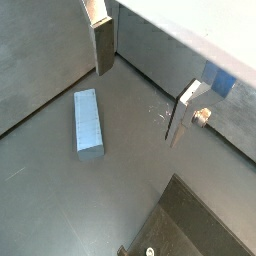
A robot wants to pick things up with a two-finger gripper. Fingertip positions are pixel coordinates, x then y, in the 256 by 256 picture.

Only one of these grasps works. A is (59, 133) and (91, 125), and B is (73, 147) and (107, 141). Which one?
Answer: B

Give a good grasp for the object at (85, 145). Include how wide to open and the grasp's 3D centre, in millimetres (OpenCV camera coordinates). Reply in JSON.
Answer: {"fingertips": [[71, 129], [105, 121]], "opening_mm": 62, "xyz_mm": [-66, -5, 287]}

